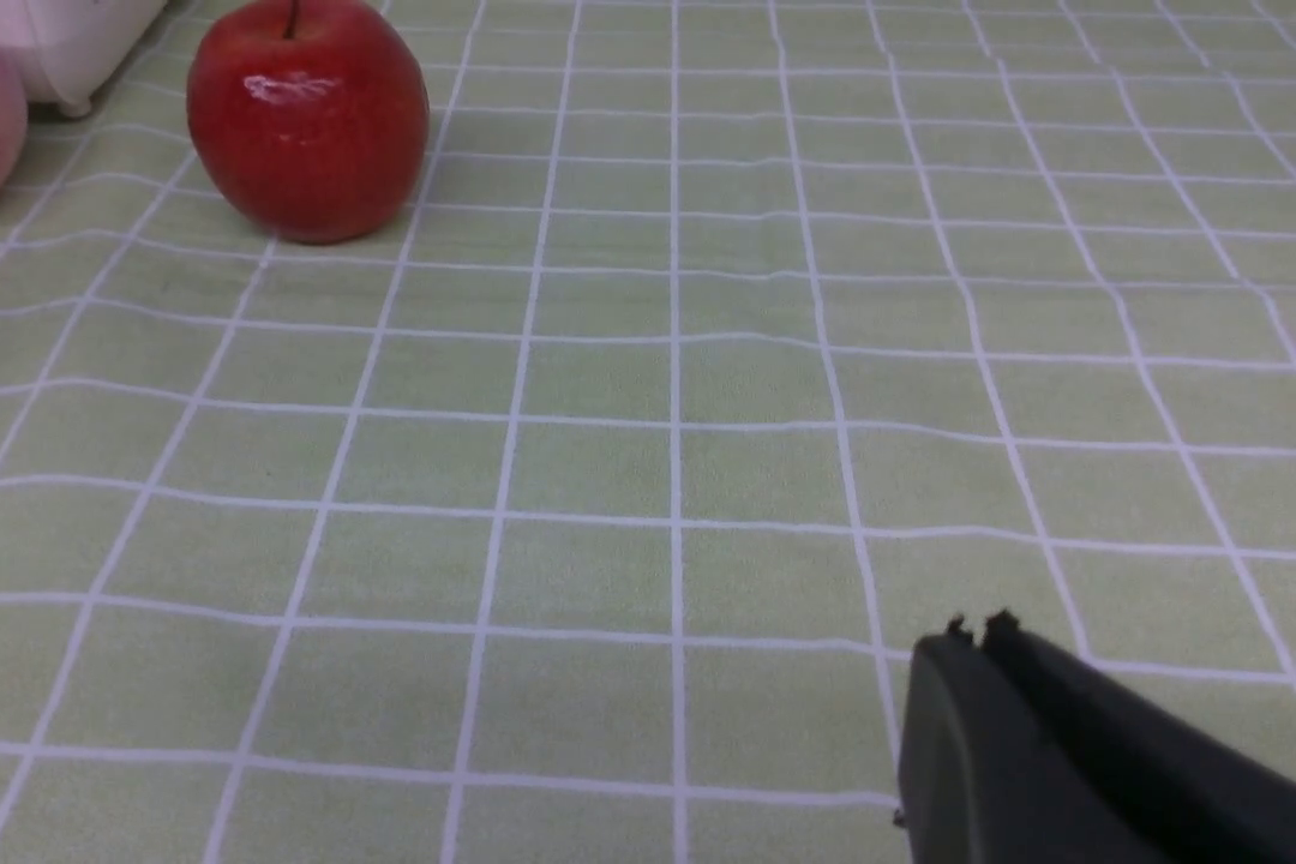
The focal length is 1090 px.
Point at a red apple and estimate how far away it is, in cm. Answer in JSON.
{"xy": [306, 88], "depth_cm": 34.5}
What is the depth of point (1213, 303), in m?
0.356
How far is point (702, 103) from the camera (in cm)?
46.6
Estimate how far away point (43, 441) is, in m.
0.314
